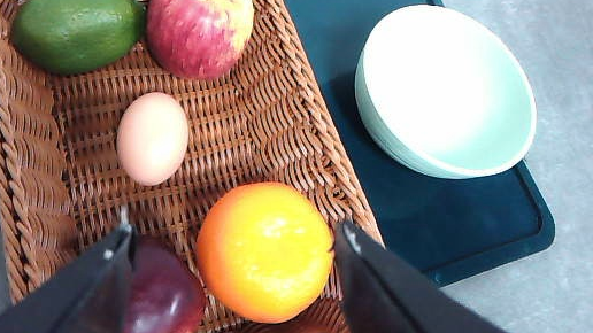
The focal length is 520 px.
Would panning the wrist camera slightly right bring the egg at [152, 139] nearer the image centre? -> No
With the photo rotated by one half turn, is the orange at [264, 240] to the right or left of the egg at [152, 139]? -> Left
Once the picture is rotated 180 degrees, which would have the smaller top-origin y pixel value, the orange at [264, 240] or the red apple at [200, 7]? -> The orange
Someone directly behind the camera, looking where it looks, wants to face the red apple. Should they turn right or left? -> Left
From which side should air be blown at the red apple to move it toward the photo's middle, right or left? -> Left
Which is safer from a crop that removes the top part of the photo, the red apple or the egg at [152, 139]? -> The egg
